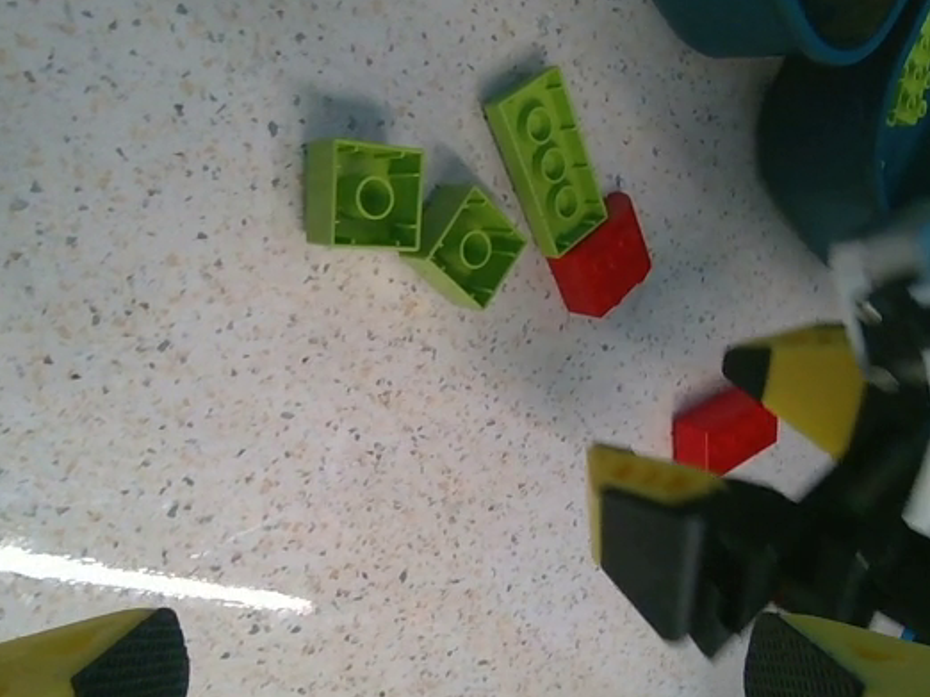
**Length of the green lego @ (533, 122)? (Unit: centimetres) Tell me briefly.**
The length of the green lego @ (533, 122) is about 6 cm.

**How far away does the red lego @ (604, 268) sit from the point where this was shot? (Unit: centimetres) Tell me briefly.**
The depth of the red lego @ (604, 268) is 28 cm.

